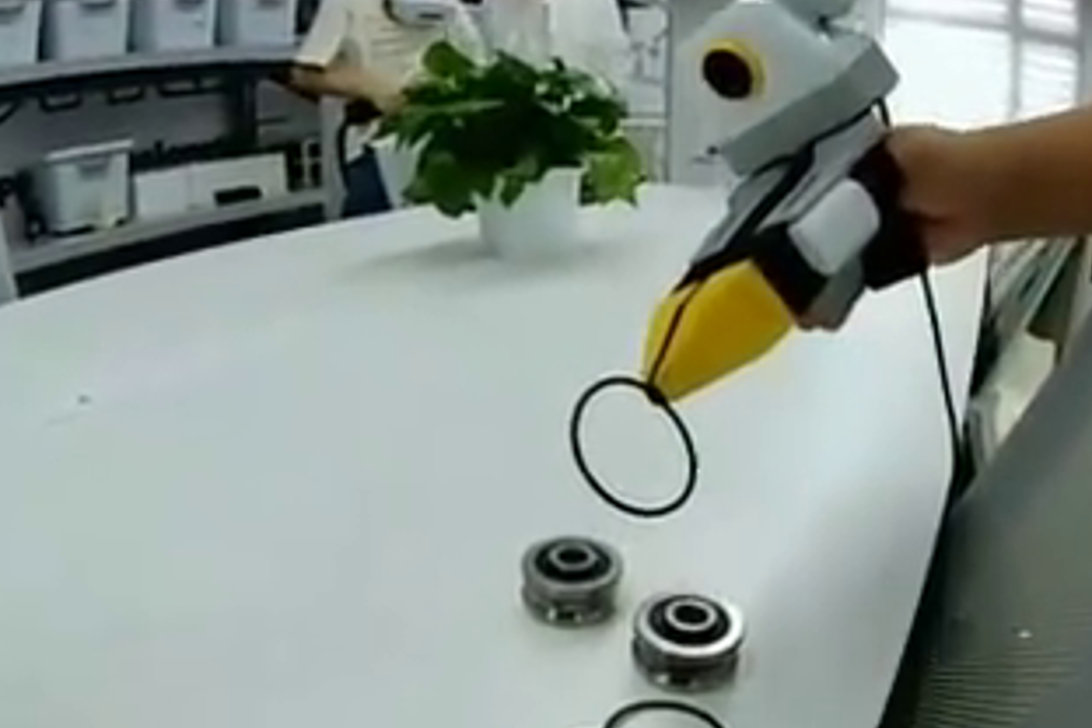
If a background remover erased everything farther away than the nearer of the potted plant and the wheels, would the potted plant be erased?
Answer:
yes
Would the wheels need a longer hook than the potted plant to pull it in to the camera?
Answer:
no
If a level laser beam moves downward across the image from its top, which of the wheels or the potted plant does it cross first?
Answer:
the potted plant
